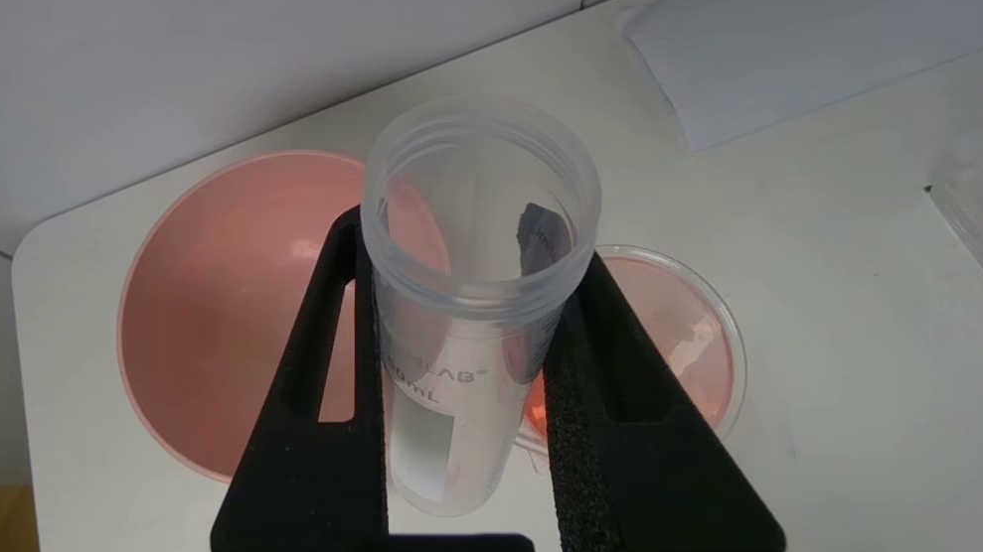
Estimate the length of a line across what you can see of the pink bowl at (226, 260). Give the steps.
True size ≈ 13.8 cm
Opposite edges: (153, 434), (283, 151)
Apparent size = √((283 − 153)² + (434 − 151)²) = 311 px
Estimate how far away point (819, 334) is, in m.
0.308
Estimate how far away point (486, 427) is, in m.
0.122
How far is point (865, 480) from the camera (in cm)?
28.5
